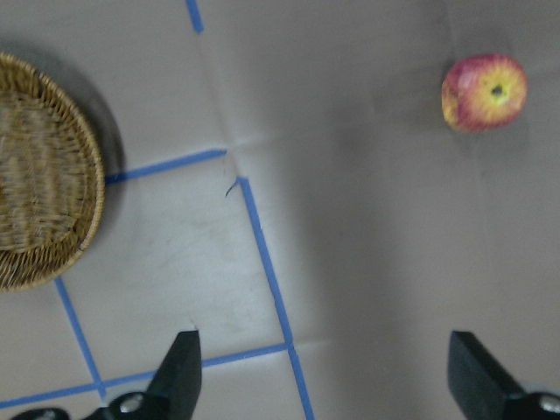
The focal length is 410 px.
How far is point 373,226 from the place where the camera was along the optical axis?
17.20 inches

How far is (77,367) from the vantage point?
0.488 m

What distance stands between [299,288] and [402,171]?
0.552ft

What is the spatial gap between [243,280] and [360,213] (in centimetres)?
14.9

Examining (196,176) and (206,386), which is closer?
(196,176)

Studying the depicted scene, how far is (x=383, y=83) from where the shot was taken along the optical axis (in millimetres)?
404

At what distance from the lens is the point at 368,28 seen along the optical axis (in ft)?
1.288

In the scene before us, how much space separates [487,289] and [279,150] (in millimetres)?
275

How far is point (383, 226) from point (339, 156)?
0.089m

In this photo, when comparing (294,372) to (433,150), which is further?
(294,372)

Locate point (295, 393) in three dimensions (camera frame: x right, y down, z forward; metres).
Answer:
(0.009, 0.219, 0.487)

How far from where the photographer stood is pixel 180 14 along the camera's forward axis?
1.290ft

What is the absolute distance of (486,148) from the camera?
1.363 ft

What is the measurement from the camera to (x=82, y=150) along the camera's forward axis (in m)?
0.411

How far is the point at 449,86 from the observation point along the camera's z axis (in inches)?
14.30

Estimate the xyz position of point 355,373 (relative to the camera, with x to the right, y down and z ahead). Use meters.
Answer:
(0.080, 0.192, 0.478)

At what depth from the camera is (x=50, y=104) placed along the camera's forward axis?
1.318 ft

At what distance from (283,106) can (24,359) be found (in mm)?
428

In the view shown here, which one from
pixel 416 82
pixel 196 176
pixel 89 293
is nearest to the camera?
pixel 416 82

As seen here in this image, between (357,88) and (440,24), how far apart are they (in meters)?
0.097

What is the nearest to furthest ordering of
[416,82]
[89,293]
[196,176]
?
[416,82]
[196,176]
[89,293]

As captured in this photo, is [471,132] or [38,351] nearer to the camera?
[471,132]

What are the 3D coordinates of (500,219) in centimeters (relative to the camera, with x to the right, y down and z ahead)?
(22.5, 1.0, 43.2)
